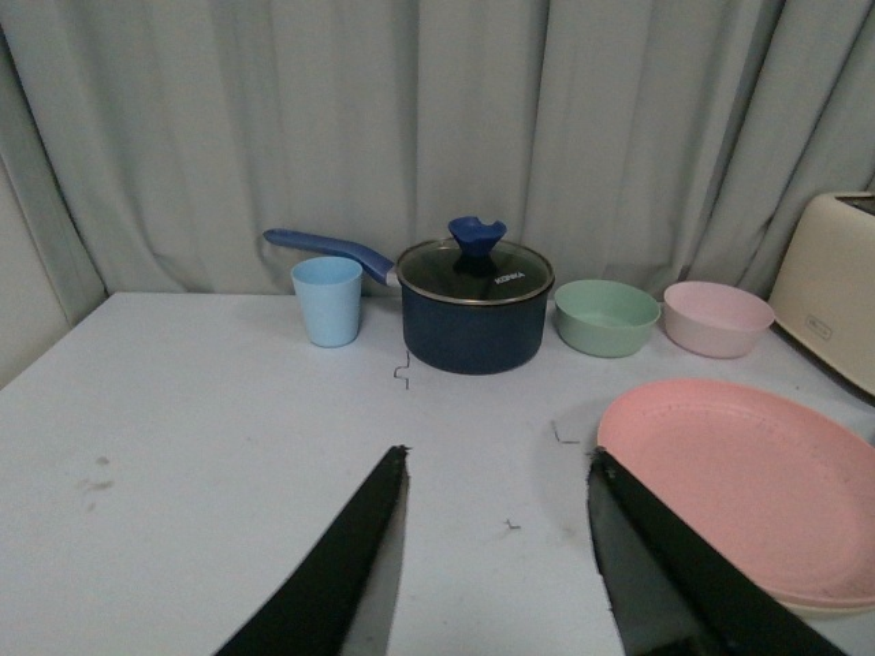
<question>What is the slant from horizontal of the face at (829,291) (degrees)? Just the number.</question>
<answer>89</answer>
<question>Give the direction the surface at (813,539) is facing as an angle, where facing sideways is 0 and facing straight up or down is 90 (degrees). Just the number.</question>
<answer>88</answer>
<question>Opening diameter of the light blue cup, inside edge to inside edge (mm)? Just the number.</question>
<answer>68</answer>
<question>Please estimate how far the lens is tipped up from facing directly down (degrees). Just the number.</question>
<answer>61</answer>
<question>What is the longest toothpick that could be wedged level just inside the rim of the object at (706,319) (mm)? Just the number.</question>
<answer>116</answer>
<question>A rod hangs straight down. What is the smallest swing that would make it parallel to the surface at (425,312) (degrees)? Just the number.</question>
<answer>9</answer>
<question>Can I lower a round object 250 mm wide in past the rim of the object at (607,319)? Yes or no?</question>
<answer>No</answer>
